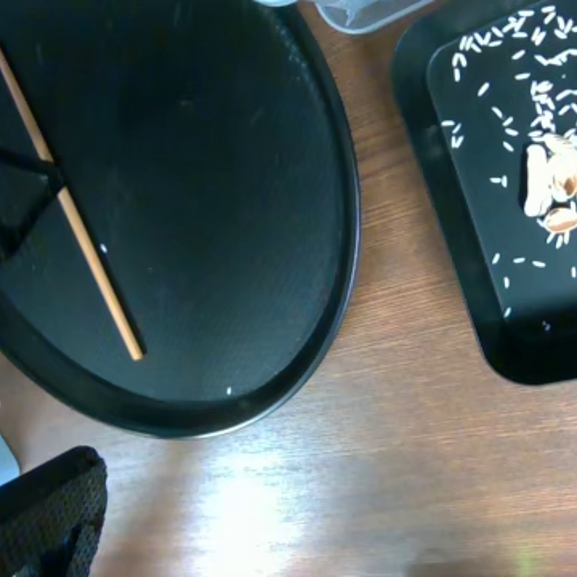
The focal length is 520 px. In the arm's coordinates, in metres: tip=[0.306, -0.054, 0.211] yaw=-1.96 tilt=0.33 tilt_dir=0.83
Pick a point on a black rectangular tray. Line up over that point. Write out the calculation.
Black rectangular tray: pixel (564, 327)
Spot straight below the gripper: (466, 239)
Error right in the image ≈ 0.056 m
Error up in the image ≈ -0.049 m
Image right, in the arm's axes = (cos(yaw), sin(yaw)) = (cos(-1.96), sin(-1.96)) = (-0.379, -0.925)
Image up, in the arm's axes = (-sin(yaw), cos(yaw)) = (0.925, -0.379)
Move = error right * image right + error up * image up = 0.056 * (-0.379, -0.925) + (-0.049) * (0.925, -0.379) = (-0.067, -0.033) m
New position = tip + move = (0.306, -0.054) + (-0.067, -0.033) = (0.239, -0.087) m
Length of the move = sqrt((-0.067)^2 + (-0.033)^2) = 0.075 m
Already lined up (within 0.02 m)? 0.075 >= 0.02, so no
